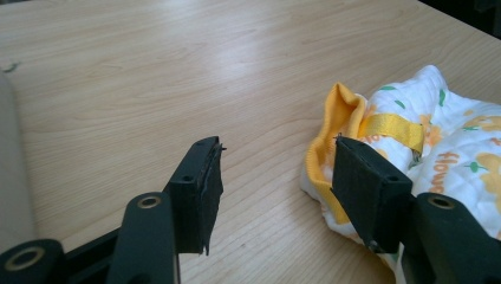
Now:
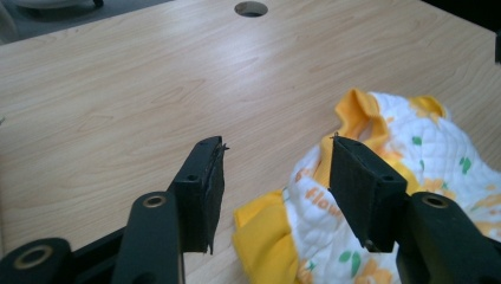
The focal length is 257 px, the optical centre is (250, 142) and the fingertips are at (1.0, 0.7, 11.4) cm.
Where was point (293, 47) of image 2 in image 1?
[288, 23]
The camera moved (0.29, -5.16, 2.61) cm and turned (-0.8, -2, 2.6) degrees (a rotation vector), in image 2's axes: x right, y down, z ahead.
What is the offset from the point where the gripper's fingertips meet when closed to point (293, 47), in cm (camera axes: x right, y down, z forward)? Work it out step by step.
Same point in image 1: (288, 23)
Lens distortion: small
Without the rotation = (288, 23) rotated by (0.8, 2, -2.6) degrees = (292, 16)
Disparity in y = 16 − 47 = -31 px
Pixels from centre = 16 − 142 = -126 px
Depth = (focal length × move down − pixels from centre × move ahead) ÷ disparity = (257 × (-5.16) − (-126) × 2.61) ÷ (-31) = (-1326.12 − (-328.86)) ÷ (-31) = -997.26 ÷ (-31) = 32.2 cm
Right of the camera = (x − centre x) × depth ÷ focal length = (293 − 250) × 32.2 ÷ 257 = 5.4 cm
Down from the camera = (y − centre y) × depth ÷ focal length = (47 − 142) × 32.2 ÷ 257 = -11.9 cm
From the fingertips = (right, down, depth) − fingertips = (5.4, -11.9, 32.2) − (1.0, 0.7, 11.4) = (4.4, -12.6, 20.8) cm
Is that point where the fingertips would close? no
